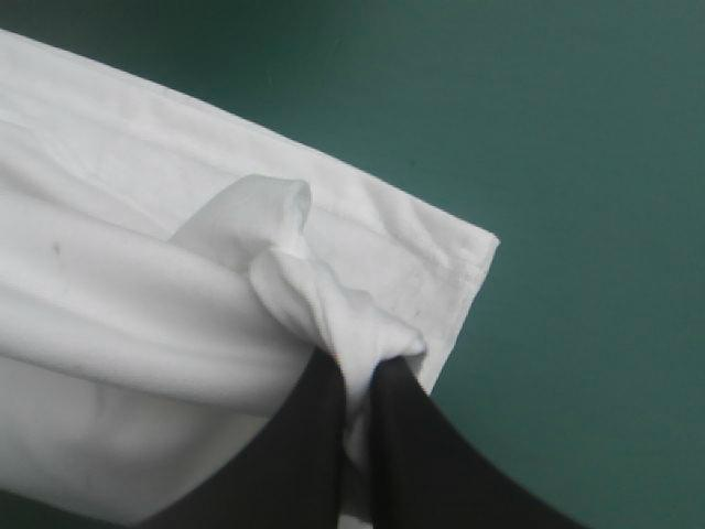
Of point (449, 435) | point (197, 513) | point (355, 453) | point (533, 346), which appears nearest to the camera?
point (197, 513)

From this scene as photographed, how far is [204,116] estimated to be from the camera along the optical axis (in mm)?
231

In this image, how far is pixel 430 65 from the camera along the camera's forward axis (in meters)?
0.25

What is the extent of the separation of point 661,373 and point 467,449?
17.9cm

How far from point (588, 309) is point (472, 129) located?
0.09 metres

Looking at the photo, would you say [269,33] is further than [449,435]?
Yes

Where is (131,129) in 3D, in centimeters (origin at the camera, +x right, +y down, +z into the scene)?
(-9.1, -4.5, 22.7)

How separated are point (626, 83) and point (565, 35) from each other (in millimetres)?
35

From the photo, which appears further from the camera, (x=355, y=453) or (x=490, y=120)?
(x=490, y=120)

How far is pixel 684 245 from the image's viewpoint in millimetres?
234

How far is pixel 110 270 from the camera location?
0.17 m

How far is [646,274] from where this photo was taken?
230mm

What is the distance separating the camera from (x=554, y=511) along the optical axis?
0.06 meters

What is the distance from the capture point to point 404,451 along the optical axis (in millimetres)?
77

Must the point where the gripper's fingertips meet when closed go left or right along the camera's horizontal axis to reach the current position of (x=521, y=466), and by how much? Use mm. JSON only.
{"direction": "right", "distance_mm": 64}

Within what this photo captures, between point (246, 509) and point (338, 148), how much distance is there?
0.19m

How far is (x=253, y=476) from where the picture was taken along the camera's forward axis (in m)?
0.07

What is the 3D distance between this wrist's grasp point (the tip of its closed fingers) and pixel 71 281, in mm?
101

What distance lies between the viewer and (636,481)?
211 millimetres

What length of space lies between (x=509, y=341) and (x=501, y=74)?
12.0 cm

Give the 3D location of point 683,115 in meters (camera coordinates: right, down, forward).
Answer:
(0.150, -0.056, 0.248)

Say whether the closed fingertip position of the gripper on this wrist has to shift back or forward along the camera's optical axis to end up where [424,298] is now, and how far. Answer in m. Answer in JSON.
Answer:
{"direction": "forward", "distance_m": 0.099}

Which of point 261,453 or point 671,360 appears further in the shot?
point 671,360

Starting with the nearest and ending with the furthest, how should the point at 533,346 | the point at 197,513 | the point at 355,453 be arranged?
1. the point at 197,513
2. the point at 355,453
3. the point at 533,346

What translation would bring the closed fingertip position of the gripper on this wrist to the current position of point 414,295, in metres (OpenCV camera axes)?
(0.024, -0.009, 0.098)

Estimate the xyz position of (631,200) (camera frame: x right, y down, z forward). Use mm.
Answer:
(121, -17, 238)
